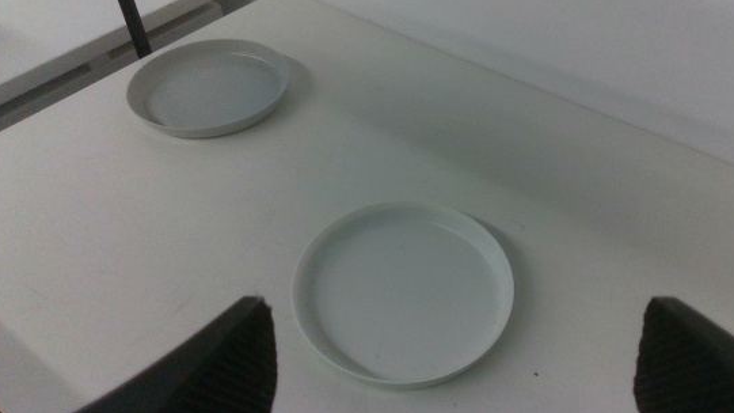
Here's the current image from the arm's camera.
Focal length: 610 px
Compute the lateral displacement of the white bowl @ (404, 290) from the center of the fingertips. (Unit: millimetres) 25mm to the left
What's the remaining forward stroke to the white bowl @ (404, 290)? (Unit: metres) approx. 0.360m
